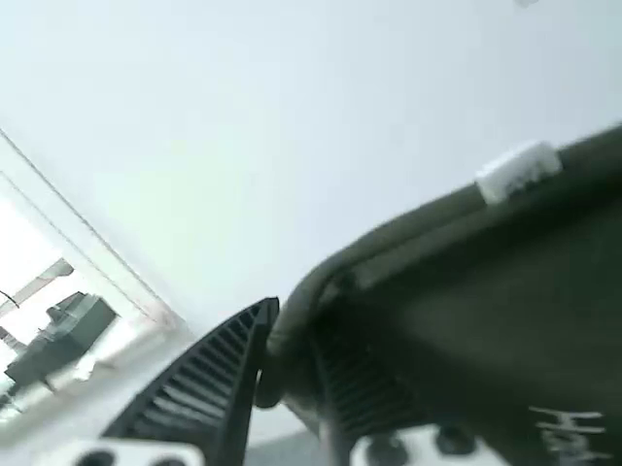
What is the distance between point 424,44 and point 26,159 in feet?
1.64

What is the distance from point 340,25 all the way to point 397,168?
172mm

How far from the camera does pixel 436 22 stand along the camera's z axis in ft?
1.51

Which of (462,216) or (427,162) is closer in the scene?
(462,216)

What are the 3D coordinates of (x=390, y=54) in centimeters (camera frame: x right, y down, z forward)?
(8.8, -19.5, 47.9)

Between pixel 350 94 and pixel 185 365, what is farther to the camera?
pixel 350 94

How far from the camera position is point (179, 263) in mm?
605

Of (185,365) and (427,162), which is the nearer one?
(185,365)

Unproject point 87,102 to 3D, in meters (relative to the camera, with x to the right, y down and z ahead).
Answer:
(-0.262, -0.155, 0.521)

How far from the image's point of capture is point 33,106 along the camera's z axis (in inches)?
20.69

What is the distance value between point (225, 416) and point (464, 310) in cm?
7.7

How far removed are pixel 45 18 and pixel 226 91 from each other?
21.2cm

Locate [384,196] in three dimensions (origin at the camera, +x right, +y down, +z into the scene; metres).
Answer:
(0.094, -0.046, 0.547)

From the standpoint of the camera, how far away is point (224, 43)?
1.592ft

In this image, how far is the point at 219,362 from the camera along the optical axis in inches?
4.03

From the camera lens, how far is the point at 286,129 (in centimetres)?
52.1

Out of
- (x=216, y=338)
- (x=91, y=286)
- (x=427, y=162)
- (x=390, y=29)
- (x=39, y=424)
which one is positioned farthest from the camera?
(x=39, y=424)

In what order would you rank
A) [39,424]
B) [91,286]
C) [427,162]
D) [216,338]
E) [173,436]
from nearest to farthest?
1. [173,436]
2. [216,338]
3. [427,162]
4. [91,286]
5. [39,424]

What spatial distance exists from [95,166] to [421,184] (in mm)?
407

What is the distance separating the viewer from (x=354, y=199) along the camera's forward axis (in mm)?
552

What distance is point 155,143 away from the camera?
1.761ft

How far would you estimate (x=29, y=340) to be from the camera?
67.8 centimetres

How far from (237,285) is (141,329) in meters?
0.16
